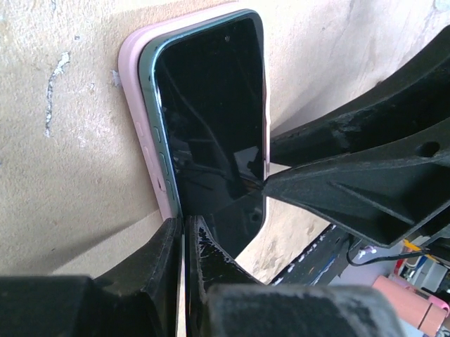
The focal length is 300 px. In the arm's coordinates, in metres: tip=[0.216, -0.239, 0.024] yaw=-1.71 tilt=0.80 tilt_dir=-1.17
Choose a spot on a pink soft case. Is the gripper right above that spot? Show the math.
Pink soft case: at (129, 77)
Going straight down, the gripper lands at: (162, 206)
Error right in the picture ≈ -0.018 m
Error up in the picture ≈ 0.069 m
Picture right, in the arm's axes = (cos(yaw), sin(yaw)) = (cos(-1.71), sin(-1.71)) = (-0.139, -0.990)
Picture up, in the arm's axes = (-sin(yaw), cos(yaw)) = (0.990, -0.139)
Move = error right × picture right + error up × picture up = -0.018 × (-0.139, -0.990) + 0.069 × (0.990, -0.139) = (0.071, 0.008) m
Goal = tip + move = (0.216, -0.239) + (0.071, 0.008) = (0.287, -0.231) m
Distance to move = √(0.071² + 0.008²) = 0.071 m
Lined up (within 0.02 m)? 0.071 ≥ 0.02, so no
